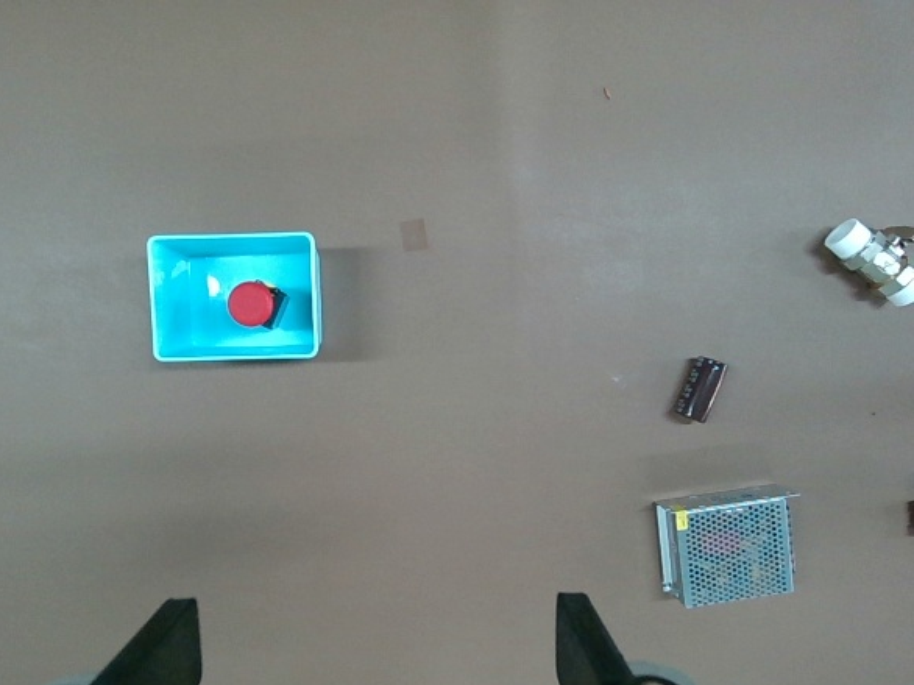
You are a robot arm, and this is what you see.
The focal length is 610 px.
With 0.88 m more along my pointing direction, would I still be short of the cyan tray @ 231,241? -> nope
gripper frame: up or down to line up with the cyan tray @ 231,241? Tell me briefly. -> You'd move up.
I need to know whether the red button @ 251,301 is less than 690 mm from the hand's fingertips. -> yep
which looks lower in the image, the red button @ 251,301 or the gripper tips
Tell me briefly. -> The gripper tips are lower in the image.
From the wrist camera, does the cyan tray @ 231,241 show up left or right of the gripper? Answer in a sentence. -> To grasp the cyan tray @ 231,241, the jaws have to slide left.
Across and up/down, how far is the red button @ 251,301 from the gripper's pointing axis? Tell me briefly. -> You'd move 0.133 m to the left and 0.099 m up.
